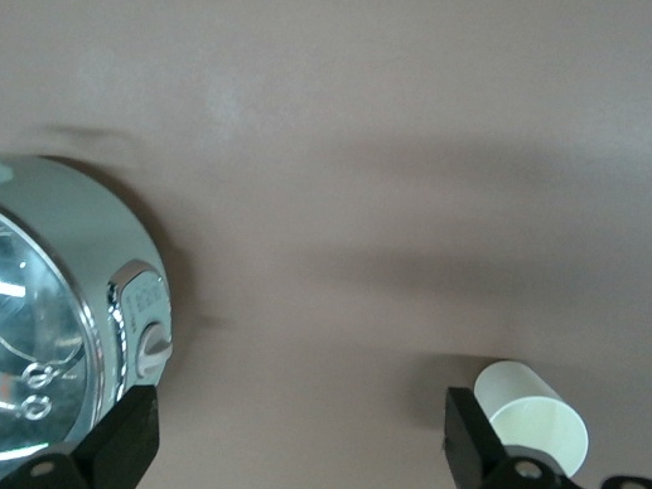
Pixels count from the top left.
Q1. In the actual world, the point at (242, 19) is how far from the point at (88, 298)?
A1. Around 24.3 cm.

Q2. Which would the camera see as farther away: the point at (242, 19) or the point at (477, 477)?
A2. The point at (242, 19).

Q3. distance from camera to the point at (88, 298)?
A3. Around 31.1 cm.

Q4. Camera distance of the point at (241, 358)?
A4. Around 45.4 cm.

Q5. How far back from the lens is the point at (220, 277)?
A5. Around 43.8 cm.

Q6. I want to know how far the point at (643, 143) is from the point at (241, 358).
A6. Around 39.1 cm.

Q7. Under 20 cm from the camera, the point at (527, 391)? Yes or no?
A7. No.

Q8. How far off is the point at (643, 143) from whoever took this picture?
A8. Around 39.0 cm.

